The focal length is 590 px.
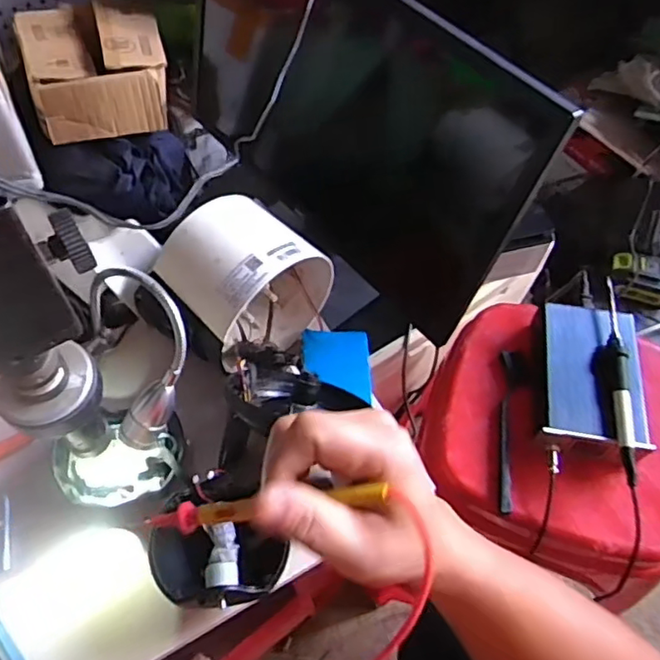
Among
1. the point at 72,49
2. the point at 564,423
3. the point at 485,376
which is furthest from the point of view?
the point at 72,49

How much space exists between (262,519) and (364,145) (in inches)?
44.48

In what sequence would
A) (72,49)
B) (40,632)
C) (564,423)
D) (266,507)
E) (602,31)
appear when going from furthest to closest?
(602,31) > (72,49) > (564,423) > (40,632) > (266,507)

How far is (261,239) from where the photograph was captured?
0.51m

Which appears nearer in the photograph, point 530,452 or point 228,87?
point 530,452

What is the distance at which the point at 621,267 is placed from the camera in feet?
3.44

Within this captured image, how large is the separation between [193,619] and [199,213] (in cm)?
33.7

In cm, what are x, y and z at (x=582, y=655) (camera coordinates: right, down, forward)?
(15.2, 19.6, 36.0)

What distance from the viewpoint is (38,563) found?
50.1 cm

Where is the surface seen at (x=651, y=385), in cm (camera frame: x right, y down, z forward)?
(33.4, 5.7, 62.3)

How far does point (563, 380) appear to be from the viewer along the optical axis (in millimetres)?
589

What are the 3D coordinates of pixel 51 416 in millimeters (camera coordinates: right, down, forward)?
(-157, 49, 333)

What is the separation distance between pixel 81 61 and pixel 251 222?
0.59 meters

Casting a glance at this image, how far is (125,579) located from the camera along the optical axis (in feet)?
1.63

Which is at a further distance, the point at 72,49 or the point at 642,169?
the point at 642,169

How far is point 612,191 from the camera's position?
117.4cm

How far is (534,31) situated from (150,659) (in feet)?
5.79

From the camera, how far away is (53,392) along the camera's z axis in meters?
0.34

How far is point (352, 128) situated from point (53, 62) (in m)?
0.60

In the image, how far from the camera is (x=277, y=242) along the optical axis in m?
0.52

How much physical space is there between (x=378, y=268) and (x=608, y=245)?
54.0 cm

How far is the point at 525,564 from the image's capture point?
0.37 m

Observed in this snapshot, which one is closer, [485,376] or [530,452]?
[530,452]
